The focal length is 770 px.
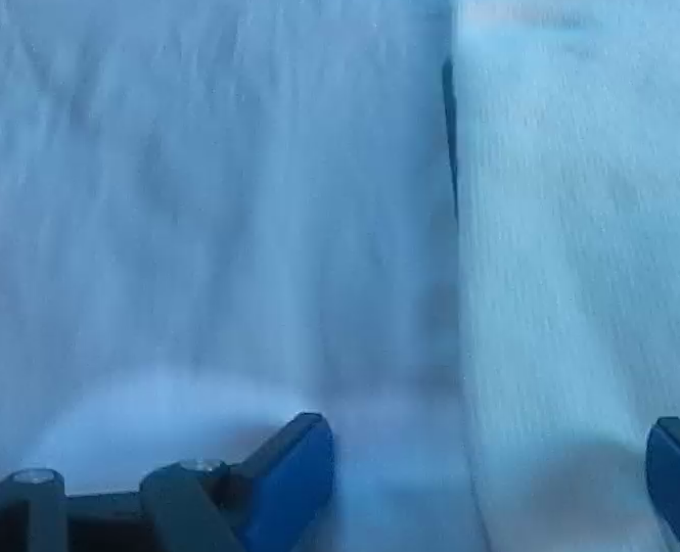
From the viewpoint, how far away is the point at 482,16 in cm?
27.0

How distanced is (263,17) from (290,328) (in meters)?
0.147

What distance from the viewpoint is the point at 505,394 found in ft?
0.525

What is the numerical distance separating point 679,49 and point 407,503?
0.213 m

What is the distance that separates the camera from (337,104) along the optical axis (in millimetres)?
237

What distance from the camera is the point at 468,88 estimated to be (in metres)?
0.239

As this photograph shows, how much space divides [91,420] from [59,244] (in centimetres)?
5.6

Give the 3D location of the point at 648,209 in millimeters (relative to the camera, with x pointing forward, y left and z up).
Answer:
(201, -86, 19)

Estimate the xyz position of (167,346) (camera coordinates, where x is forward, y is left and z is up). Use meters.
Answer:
(0.174, 0.041, -0.016)

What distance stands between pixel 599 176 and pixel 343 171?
74 millimetres

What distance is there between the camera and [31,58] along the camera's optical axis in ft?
0.842

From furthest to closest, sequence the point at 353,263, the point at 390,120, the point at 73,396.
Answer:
the point at 390,120, the point at 353,263, the point at 73,396

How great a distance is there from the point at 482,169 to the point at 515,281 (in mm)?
43

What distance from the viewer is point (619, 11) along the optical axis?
0.929 feet

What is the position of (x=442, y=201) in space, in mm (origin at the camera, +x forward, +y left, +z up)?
(207, -28, 20)

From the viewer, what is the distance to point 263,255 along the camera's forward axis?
19.4 cm

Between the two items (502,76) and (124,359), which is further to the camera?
(502,76)

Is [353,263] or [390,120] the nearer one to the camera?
[353,263]

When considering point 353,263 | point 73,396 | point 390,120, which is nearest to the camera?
point 73,396

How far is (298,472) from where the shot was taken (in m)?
0.129

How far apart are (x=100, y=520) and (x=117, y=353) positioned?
8.0 centimetres

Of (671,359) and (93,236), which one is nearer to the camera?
(671,359)

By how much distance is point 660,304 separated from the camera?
177 millimetres
